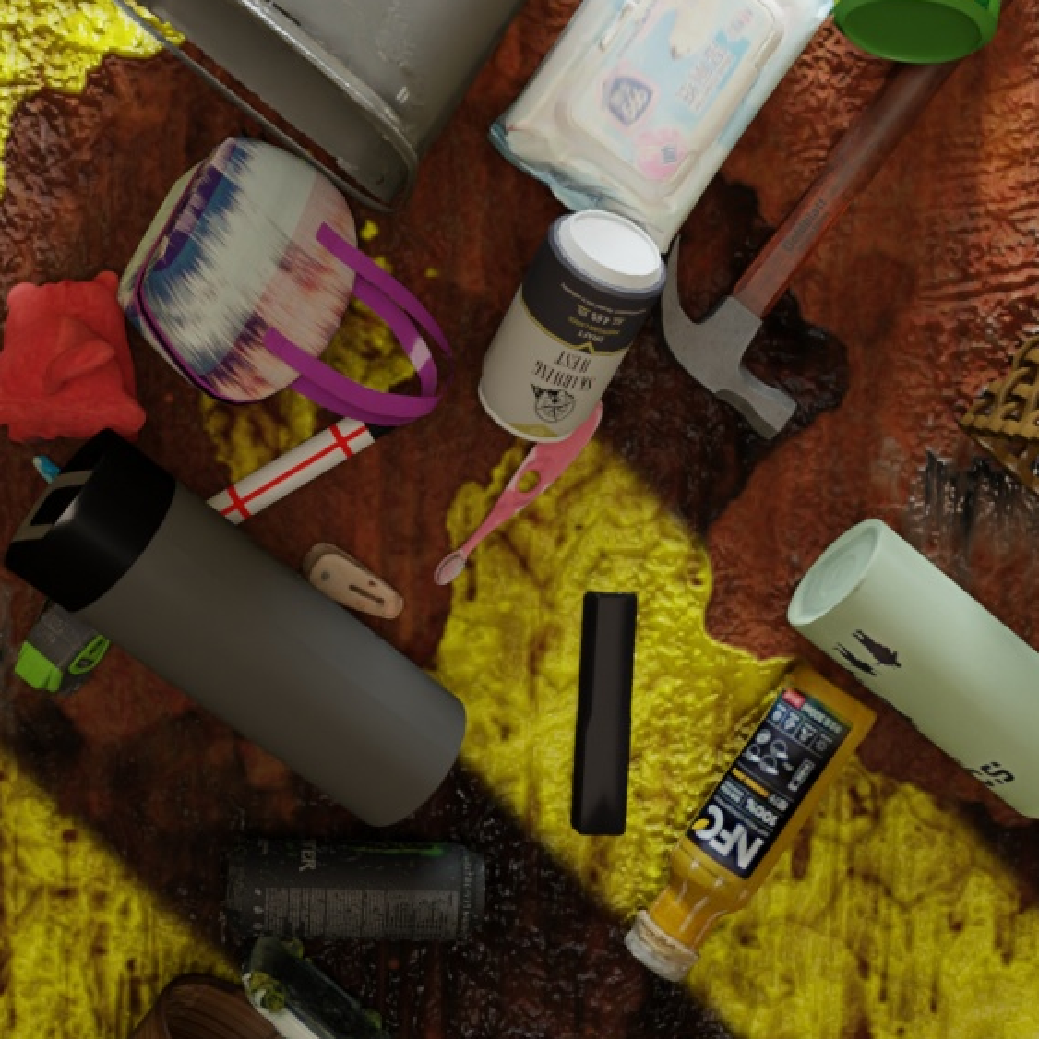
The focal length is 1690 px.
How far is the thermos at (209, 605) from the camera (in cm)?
85.2
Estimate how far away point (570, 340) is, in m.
0.843
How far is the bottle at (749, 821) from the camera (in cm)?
94.1
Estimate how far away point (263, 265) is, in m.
0.835
